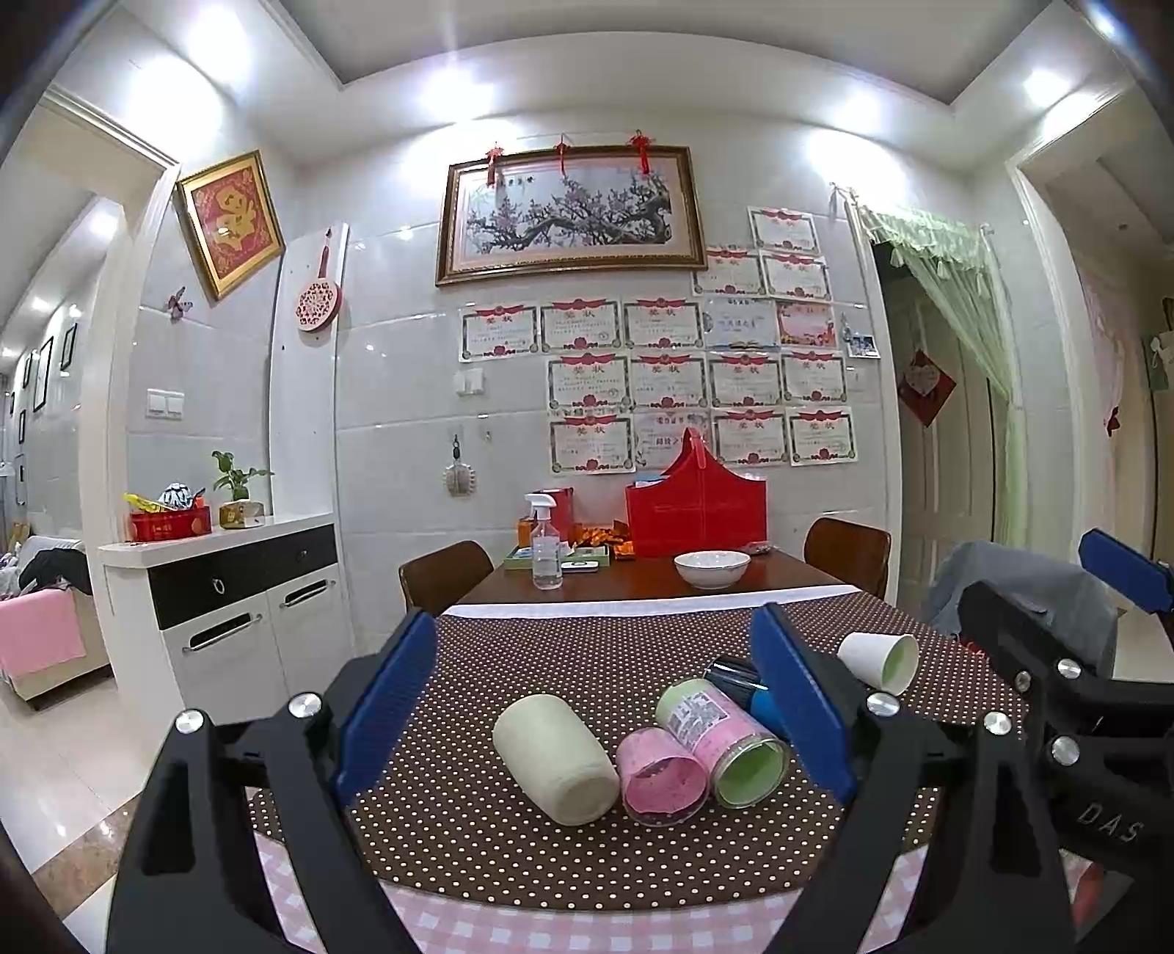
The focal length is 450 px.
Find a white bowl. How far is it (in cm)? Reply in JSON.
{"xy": [712, 569], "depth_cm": 90.8}
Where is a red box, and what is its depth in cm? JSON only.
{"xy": [698, 511], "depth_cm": 129.0}
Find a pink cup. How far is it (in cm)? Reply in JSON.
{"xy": [661, 778], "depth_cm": 28.2}
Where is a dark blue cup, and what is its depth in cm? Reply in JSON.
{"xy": [742, 683], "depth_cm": 40.2}
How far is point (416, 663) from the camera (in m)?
0.101
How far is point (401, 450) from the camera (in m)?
1.530
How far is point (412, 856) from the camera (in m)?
0.232
